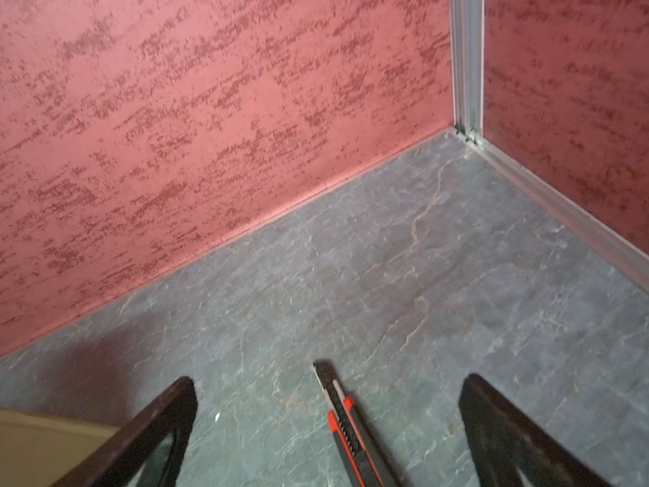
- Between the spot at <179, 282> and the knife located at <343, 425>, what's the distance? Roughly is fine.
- 39 cm.
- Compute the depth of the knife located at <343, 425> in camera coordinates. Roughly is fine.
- 27 cm.
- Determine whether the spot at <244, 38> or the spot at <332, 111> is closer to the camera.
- The spot at <244, 38>.
